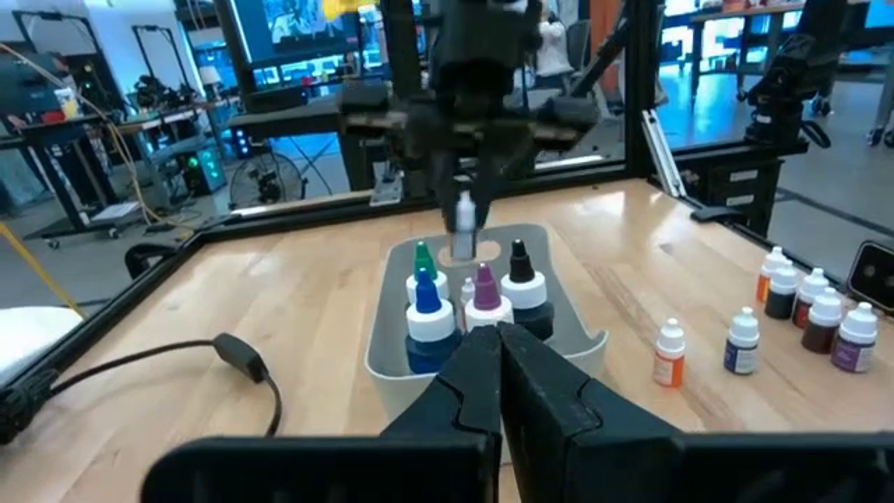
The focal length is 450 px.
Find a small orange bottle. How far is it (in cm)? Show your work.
Pixel: (672, 343)
Edge pixels: (666, 386), (673, 319)
Size in pixels = sqrt((673 - 666)^2 + (386 - 319)^2) = 67 px
Actual size: about 4.8 cm
Distance from the camera = focal length * actual size / size in pixels = 450 * 4.8 / 67 = 32.2 cm
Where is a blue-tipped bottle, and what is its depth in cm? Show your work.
Pixel: (436, 336)
Edge pixels: (407, 321), (454, 321)
Size in pixels = 454 - 407 = 47 px
Actual size: about 2.8 cm
Distance from the camera = focal length * actual size / size in pixels = 450 * 2.8 / 47 = 26.8 cm
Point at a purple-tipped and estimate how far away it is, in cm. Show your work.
Pixel: (489, 301)
Edge pixels: (487, 266), (487, 309)
Size in pixels = 309 - 266 = 43 px
Actual size: about 2.5 cm
Distance from the camera = focal length * actual size / size in pixels = 450 * 2.5 / 43 = 26.2 cm
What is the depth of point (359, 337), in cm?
43.1
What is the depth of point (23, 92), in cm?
317.9
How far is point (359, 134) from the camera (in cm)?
33.1
